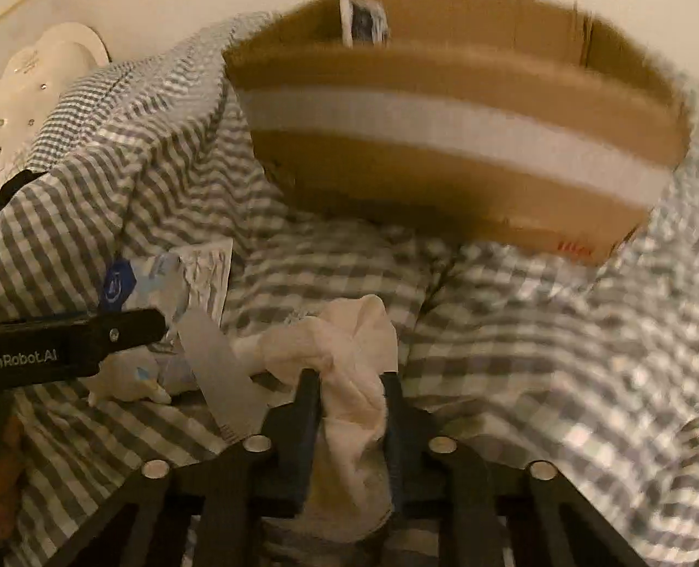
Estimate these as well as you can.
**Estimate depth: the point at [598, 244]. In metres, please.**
0.187 metres

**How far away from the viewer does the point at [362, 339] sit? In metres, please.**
0.132 metres

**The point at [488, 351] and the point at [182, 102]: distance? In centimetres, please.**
47.1 centimetres

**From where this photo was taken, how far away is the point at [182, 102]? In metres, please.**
0.380 metres

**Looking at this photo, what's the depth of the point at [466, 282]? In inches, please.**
8.3 inches

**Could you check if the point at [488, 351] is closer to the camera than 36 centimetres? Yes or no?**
Yes

